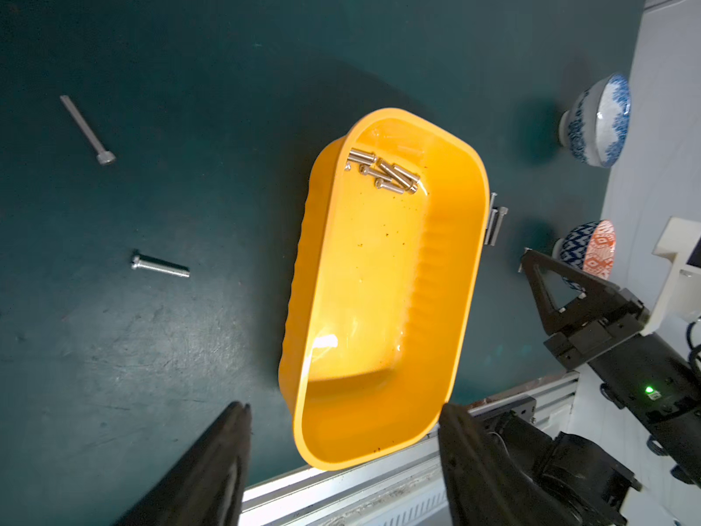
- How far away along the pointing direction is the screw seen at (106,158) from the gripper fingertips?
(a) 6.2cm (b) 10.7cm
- (b) 10.7cm
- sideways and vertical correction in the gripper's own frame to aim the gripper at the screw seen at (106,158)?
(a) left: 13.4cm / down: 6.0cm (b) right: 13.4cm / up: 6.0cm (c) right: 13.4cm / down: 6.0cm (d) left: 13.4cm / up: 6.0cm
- (d) left: 13.4cm / up: 6.0cm
